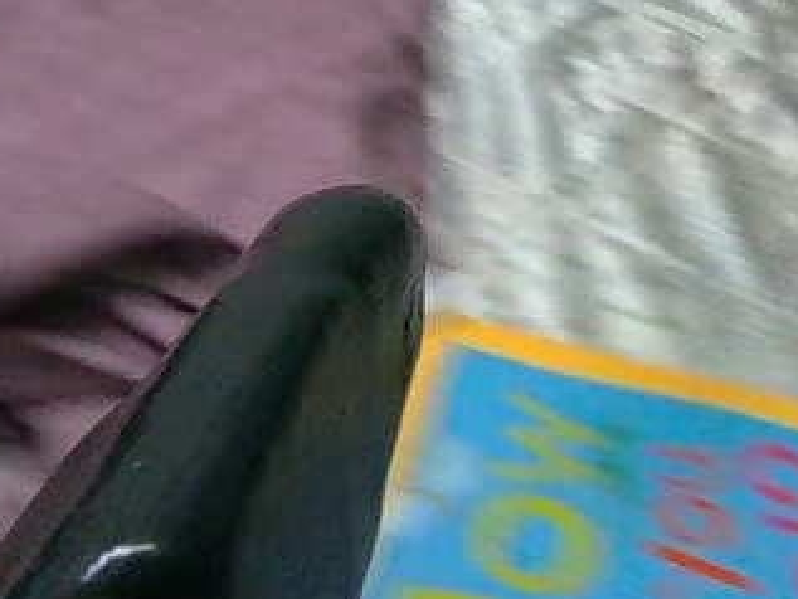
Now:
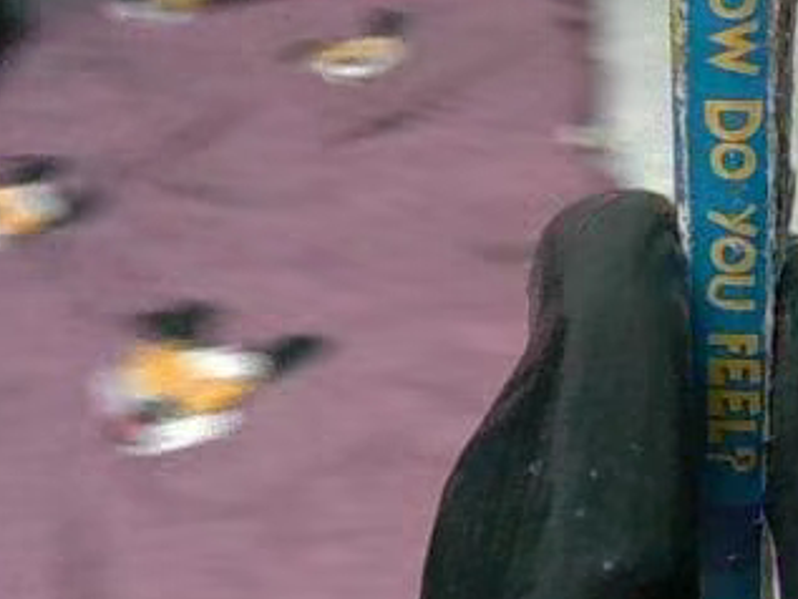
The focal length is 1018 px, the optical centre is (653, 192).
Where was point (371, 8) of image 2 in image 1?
out of view
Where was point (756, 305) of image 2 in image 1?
out of view
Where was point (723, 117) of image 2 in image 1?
out of view
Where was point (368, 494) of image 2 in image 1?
[95, 11]
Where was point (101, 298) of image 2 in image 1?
out of view
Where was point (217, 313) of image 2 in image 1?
out of view
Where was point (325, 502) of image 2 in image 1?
[40, 12]
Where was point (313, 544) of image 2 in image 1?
[20, 39]
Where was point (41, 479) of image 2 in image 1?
out of view
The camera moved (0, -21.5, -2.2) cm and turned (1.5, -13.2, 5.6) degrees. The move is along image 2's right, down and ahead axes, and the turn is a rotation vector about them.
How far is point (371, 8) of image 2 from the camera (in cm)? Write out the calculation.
In image 1: out of view, so can't triangulate
Estimated depth ≈ 109.0 cm
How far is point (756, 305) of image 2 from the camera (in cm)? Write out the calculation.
In image 1: out of view, so can't triangulate
Estimated depth ≈ 8.4 cm
